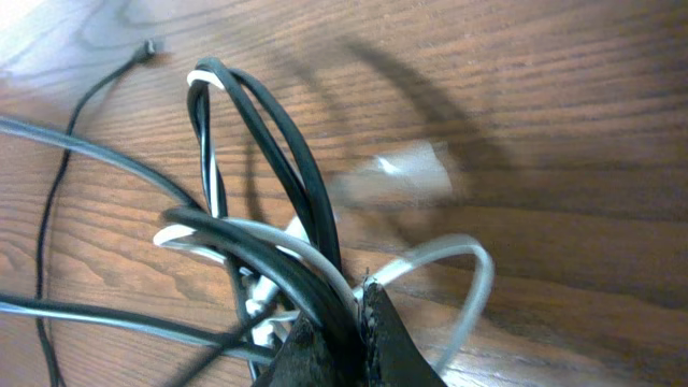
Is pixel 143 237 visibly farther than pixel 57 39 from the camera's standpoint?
No

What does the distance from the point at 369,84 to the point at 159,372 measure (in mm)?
201

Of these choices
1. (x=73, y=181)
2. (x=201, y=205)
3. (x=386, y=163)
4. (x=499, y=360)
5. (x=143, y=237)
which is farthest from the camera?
(x=73, y=181)

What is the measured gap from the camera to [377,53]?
0.576 feet

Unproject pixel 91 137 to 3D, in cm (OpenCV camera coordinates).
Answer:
(-22.2, -4.9, 30.8)

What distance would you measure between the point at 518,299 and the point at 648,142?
0.221 feet

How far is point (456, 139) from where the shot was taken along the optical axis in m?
0.146

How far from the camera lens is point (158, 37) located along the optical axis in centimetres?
28.9

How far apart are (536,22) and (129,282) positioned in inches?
10.81

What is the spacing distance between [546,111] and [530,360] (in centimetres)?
9.0

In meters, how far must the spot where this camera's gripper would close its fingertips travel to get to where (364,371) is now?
0.033

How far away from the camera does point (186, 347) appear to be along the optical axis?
0.641 ft

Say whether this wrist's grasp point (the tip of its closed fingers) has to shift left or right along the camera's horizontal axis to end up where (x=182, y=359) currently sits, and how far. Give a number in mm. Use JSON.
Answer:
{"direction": "left", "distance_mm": 89}

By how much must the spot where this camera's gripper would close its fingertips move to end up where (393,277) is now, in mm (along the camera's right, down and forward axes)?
(23, 1, 51)

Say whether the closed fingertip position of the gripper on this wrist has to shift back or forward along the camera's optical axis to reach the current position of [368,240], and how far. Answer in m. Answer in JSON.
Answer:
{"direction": "forward", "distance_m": 0.061}

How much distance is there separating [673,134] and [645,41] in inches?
1.40

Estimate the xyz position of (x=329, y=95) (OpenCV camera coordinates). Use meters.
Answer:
(-0.006, -0.051, 0.185)

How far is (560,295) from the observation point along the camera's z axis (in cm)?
11.7

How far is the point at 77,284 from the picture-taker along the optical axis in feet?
0.871

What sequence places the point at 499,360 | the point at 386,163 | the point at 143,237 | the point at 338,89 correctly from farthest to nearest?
1. the point at 143,237
2. the point at 338,89
3. the point at 386,163
4. the point at 499,360

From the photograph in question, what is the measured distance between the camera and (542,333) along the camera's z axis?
0.117 metres

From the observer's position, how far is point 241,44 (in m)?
0.231

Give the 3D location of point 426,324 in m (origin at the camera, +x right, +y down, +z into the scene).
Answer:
(0.033, 0.052, 0.136)

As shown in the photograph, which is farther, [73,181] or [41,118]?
[41,118]

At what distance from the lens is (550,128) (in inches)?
5.10

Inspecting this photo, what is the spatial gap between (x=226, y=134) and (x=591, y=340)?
0.204 m

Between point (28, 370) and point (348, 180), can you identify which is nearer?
point (348, 180)
